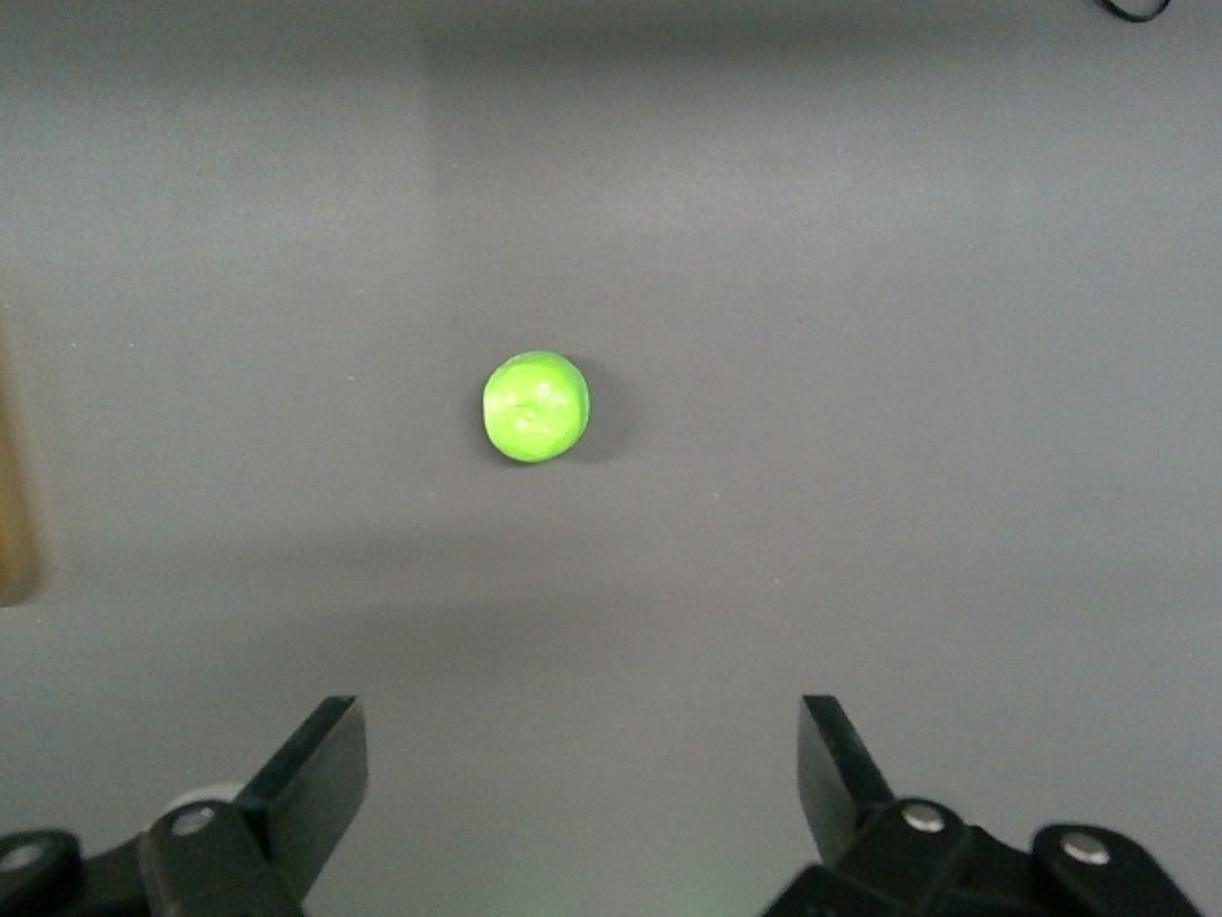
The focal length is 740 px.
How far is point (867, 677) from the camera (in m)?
0.609
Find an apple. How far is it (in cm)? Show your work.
Position in the image: (535, 405)
Edge pixels: (528, 352), (544, 462)
Size in the image = √((544 − 528)² + (462 − 352)²) = 111 px
True size ≈ 7.6 cm
Distance from the camera = focal length × true size / size in the image = 740 × 7.6 / 111 = 50.7 cm
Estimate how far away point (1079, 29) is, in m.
0.510
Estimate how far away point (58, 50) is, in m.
0.510
